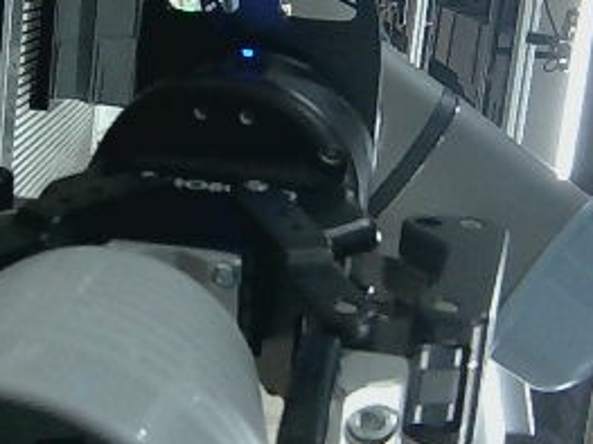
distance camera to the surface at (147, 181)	24 centimeters
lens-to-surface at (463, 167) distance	39 centimeters
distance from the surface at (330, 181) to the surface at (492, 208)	15 centimeters
